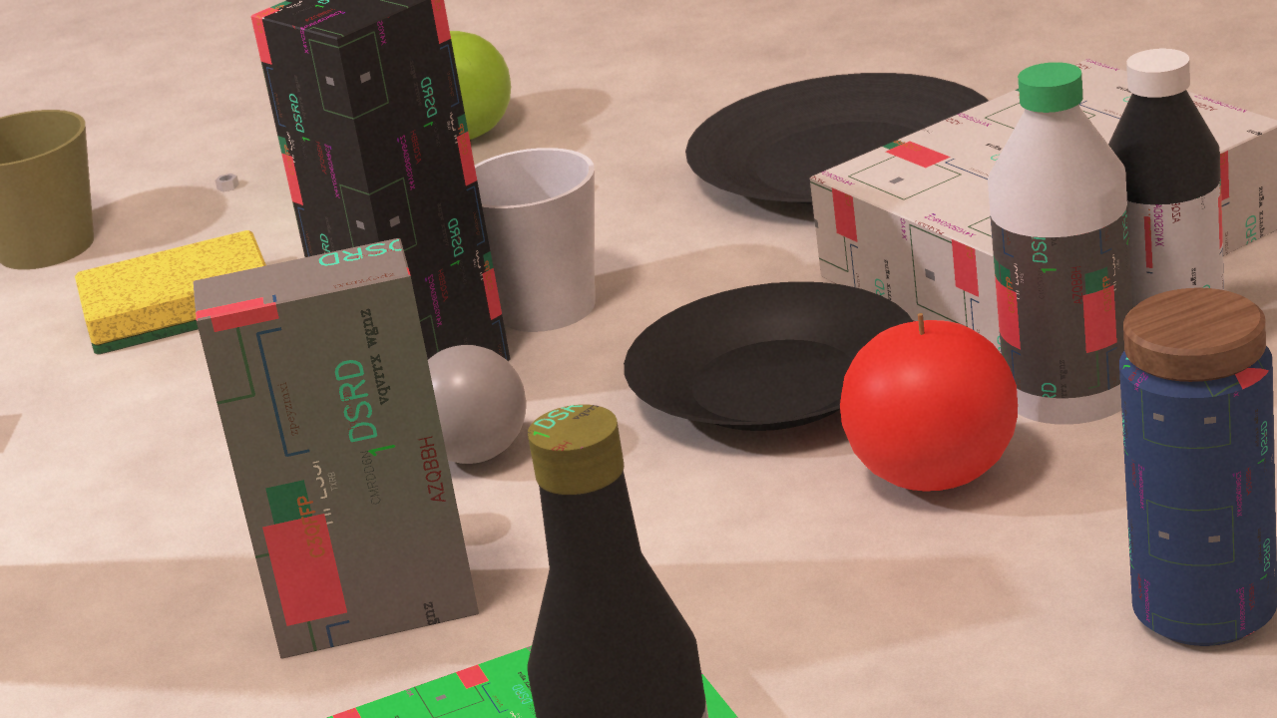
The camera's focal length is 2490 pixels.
In this image, the depth of the box at <336, 446> is roughly 110 cm.
Pixel <1105, 128> has a depth from the camera of 138 cm.
Going straight from the box at <336, 446> to the nut at <226, 182> covers 58 cm.
The depth of the nut at <226, 182> is 164 cm.
For the sponge at <157, 290> versus pixel <68, 600>, closer to the camera is pixel <68, 600>.
The cup at <44, 188> lies at roughly 154 cm from the camera.
In the depth comparison of pixel <272, 211> and pixel <1096, 177>, the closer one is pixel <1096, 177>.
